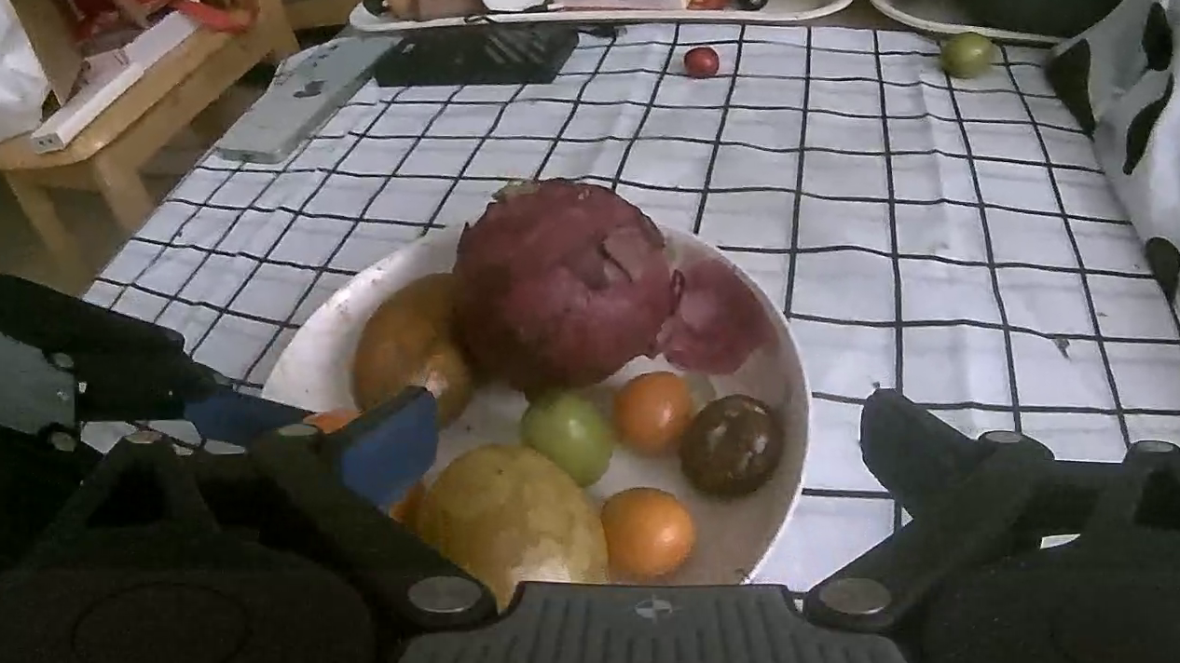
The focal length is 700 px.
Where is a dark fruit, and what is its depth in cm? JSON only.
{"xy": [734, 447], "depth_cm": 20.8}
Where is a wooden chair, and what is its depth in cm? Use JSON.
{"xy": [130, 99], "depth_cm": 65.0}
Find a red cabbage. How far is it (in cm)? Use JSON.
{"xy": [564, 292], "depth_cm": 21.7}
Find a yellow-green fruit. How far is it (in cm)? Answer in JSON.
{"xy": [514, 508], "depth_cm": 17.1}
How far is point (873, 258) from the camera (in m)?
0.303
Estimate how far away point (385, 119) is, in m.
0.447
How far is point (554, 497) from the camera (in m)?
0.178
